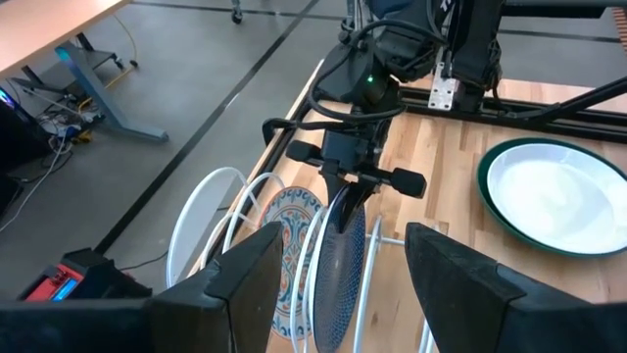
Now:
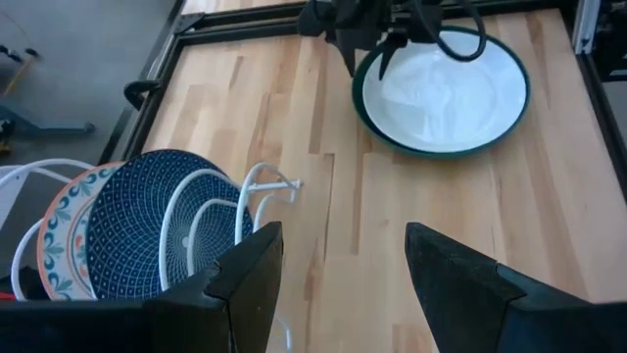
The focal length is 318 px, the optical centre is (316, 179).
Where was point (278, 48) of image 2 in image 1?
[401, 121]
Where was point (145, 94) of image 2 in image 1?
[279, 130]
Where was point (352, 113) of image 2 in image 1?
[466, 192]
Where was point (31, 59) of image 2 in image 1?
[132, 69]
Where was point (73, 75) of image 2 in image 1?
[163, 89]
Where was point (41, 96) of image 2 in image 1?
[130, 100]
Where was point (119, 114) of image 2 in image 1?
[192, 133]
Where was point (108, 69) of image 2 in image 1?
[194, 92]
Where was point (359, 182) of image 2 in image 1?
hidden
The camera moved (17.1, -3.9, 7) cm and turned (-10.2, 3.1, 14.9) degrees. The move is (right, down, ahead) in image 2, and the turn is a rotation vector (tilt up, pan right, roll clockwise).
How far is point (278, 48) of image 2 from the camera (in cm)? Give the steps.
Same point in image 1: (401, 121)
Lens distortion: small
Corrected for the turn = (401, 121) rotated by (10.2, -3.1, -14.9) degrees = (361, 43)
Shift in x = 361 − 278 = 83 px
Pixels from centre = 361 − 316 = 45 px
Depth = (focal length × move right − pixels from centre × move ahead) ÷ shift = (318 × 17.1 − 45 × 7) ÷ 83 = (5437.8 − 315) ÷ 83 = 5122.8 ÷ 83 = 61.7 cm
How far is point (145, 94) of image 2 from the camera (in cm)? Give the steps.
Same point in image 1: (279, 130)
Lens distortion: small
Corrected for the turn = (279, 130) rotated by (10.2, -3.1, -14.9) degrees = (240, 84)
Shift in x = 240 − 145 = 95 px
Pixels from centre = 240 − 316 = -76 px
Depth = (focal length × move right − pixels from centre × move ahead) ÷ shift = (318 × 17.1 − (-76) × 7) ÷ 95 = (5437.8 − (-532)) ÷ 95 = 5969.8 ÷ 95 = 62.8 cm
